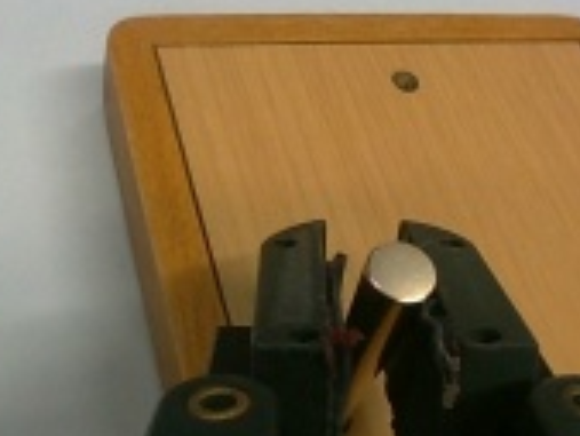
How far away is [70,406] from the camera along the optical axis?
0.403ft

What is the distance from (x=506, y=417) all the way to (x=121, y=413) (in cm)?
7.2

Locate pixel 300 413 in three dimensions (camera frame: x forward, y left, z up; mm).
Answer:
(75, -1, -20)

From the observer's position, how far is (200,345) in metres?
0.107

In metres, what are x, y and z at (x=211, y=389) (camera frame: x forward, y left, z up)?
(0.071, 0.008, -0.017)

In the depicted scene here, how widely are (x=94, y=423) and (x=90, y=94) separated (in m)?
0.074

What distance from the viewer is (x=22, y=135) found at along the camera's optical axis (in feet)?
0.502

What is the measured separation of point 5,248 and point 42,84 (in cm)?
4.2

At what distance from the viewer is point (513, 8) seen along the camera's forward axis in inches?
8.52

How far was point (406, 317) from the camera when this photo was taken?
0.088 m

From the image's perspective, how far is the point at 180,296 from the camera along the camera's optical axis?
11.4 centimetres

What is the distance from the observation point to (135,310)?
136 mm

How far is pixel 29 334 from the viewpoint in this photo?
129mm

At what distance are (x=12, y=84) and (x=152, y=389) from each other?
7.5 centimetres

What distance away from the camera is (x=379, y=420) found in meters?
0.108

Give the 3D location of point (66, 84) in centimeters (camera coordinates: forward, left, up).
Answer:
(16.3, 4.8, 2.9)

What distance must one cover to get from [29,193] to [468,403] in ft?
0.333
